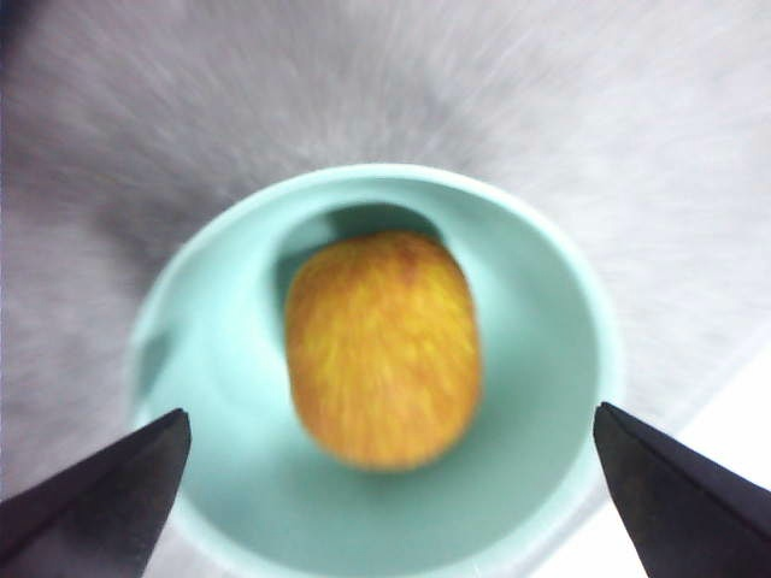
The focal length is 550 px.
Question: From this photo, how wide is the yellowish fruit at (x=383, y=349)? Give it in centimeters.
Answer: about 5.7 centimetres

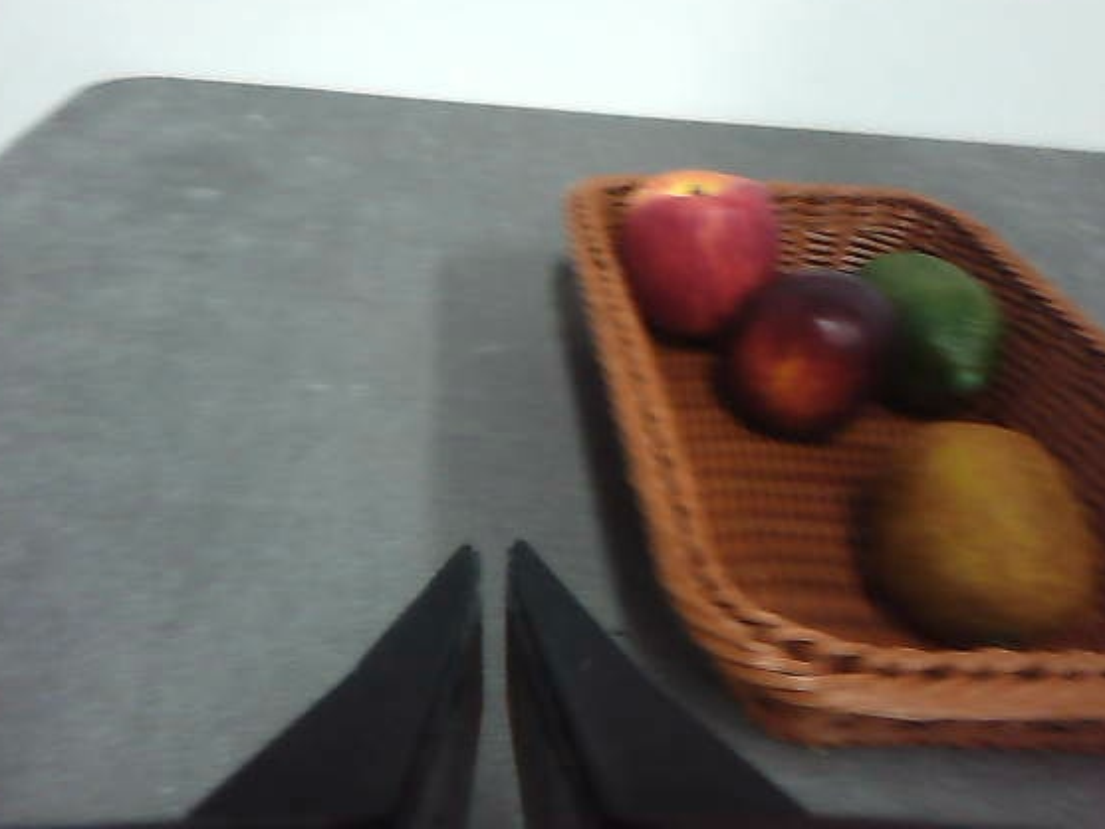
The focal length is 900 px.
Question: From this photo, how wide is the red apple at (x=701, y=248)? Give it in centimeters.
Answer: about 6.5 centimetres

